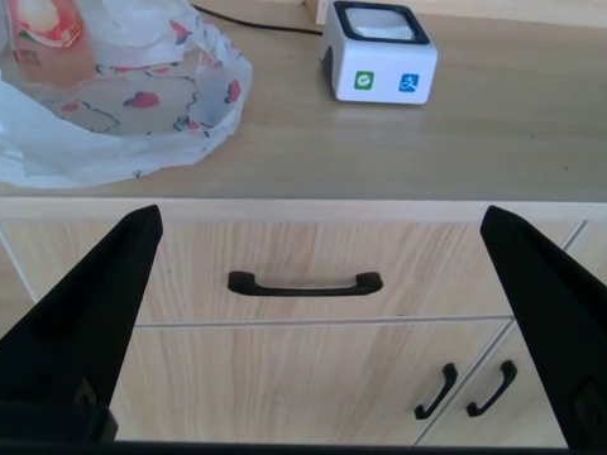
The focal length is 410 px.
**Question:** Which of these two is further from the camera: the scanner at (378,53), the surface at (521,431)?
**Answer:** surface at (521,431)

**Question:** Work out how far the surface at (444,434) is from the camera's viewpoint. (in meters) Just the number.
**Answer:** 0.615

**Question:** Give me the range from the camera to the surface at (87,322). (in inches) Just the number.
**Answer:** 3.1

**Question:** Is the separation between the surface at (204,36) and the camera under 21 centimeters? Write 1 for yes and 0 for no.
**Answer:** 0

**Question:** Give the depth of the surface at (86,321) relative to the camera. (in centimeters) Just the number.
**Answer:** 8.0

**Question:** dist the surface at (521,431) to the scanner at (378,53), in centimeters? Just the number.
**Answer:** 61.0

